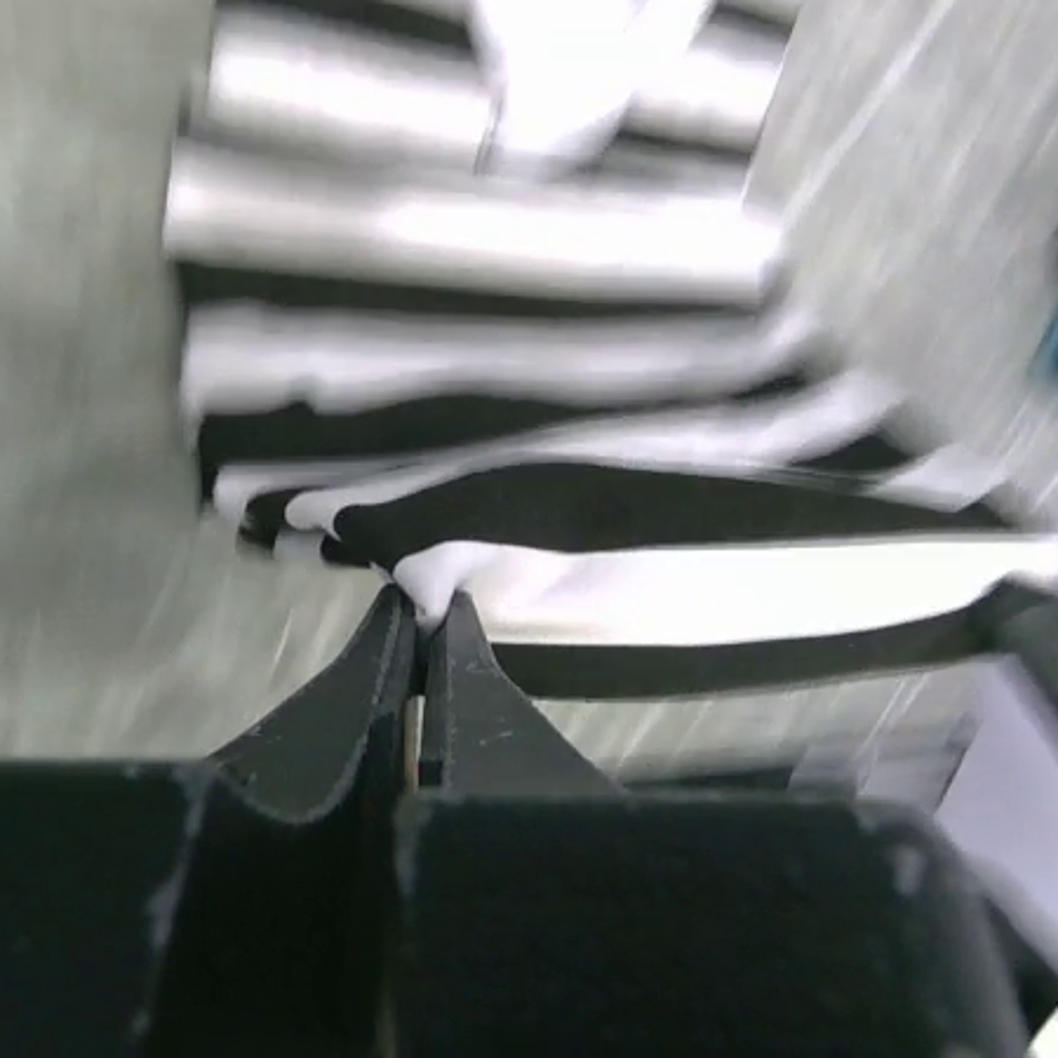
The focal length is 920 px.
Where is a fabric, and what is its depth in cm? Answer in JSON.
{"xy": [537, 398], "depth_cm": 28.1}
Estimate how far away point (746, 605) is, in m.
0.198
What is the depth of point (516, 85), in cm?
24.9
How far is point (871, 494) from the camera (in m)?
0.240
